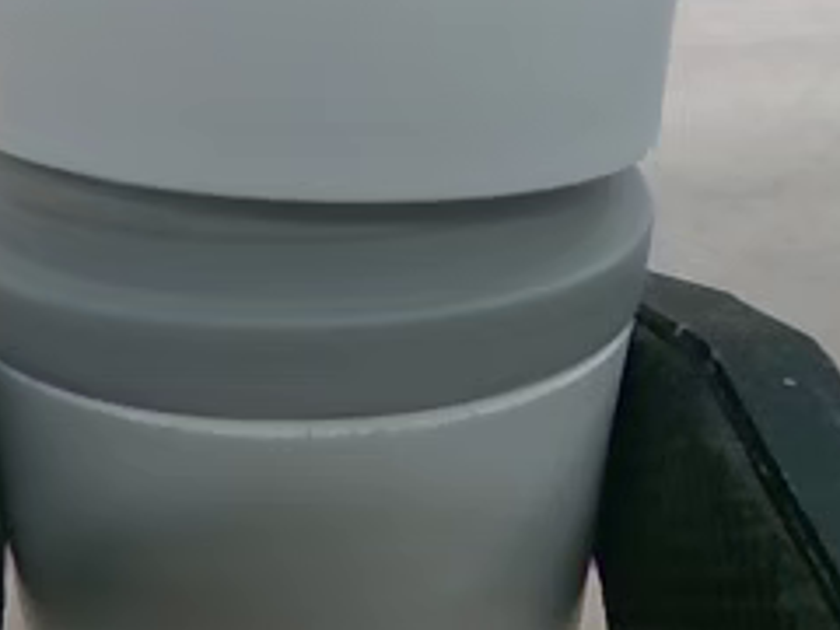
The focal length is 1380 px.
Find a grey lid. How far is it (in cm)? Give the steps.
Location: (131, 299)
Edges: (290, 416), (299, 203)
Span in pixels = sqrt((299 - 290)**2 + (416 - 203)**2) = 213 px
True span ~ 1.1 cm
Distance from the camera = focal length * true span / span in pixels = 1380 * 1.1 / 213 = 7.1 cm
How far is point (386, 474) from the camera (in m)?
0.071
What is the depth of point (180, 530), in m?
0.074
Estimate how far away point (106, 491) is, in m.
0.075
